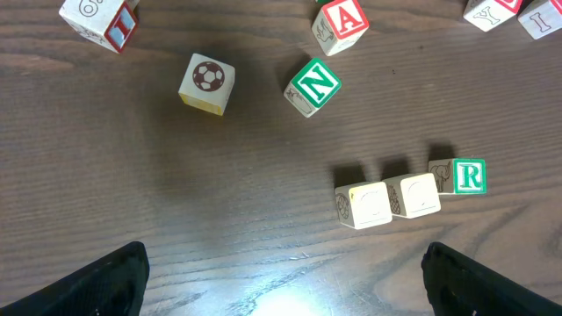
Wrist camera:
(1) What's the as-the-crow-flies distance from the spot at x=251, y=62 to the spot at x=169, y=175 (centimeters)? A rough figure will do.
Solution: 11 cm
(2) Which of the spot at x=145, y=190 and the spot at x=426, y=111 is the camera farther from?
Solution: the spot at x=426, y=111
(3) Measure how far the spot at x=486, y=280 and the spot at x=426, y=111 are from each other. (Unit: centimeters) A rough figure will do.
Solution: 22 cm
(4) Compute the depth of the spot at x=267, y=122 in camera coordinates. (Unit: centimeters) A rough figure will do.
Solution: 23 cm
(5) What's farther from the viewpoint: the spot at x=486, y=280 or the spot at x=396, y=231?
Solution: the spot at x=396, y=231
